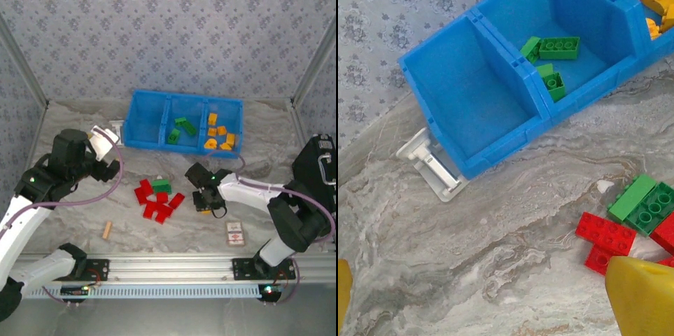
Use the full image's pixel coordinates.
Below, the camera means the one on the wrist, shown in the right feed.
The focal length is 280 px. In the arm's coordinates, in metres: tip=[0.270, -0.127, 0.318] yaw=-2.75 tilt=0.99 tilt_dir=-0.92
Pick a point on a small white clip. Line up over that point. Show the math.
Small white clip: at (432, 168)
Spot straight below the gripper: (566, 307)
Offset right in the picture ≈ -0.166 m
Offset up in the picture ≈ 0.195 m
Picture right, in the arm's axes = (cos(yaw), sin(yaw)) = (cos(-2.75), sin(-2.75)) = (-0.924, -0.382)
Picture up, in the arm's axes = (-sin(yaw), cos(yaw)) = (0.382, -0.924)
Move = offset right · picture right + offset up · picture up = -0.166 · (-0.924, -0.382) + 0.195 · (0.382, -0.924) = (0.228, -0.117) m
Goal = tip + move = (0.270, -0.127) + (0.228, -0.117) = (0.498, -0.244) m
Distance to move = √(0.228² + (-0.117)²) = 0.256 m
Already lined up (within 0.02 m)? 0.256 ≥ 0.02, so no
